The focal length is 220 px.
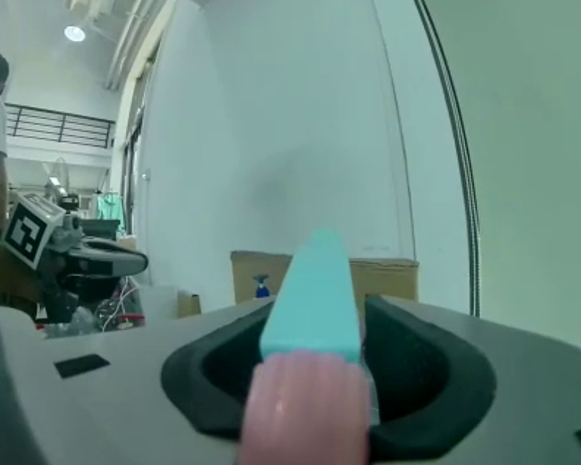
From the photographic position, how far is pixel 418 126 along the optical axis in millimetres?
338

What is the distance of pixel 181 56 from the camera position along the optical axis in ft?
4.17

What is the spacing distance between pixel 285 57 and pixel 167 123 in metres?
1.14

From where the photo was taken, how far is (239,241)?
2.611 feet

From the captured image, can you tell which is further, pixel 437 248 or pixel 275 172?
pixel 275 172

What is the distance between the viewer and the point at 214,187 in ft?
2.93

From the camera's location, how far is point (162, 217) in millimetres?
1414

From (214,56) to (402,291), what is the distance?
4.214 feet

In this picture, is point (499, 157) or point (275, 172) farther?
point (275, 172)

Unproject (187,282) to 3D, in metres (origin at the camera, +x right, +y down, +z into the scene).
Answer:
(-0.549, 0.273, 1.174)

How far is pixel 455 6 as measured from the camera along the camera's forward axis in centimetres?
32.2

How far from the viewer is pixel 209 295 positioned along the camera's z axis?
1006mm

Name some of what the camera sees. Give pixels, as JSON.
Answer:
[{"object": "pink collar", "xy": [301, 424]}]

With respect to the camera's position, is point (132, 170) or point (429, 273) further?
point (132, 170)

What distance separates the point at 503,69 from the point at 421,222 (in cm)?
48.9

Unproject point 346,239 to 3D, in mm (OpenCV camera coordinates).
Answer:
(130, 19, 505)

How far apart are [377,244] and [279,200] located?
1.040ft

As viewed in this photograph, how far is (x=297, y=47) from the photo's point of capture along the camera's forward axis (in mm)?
548
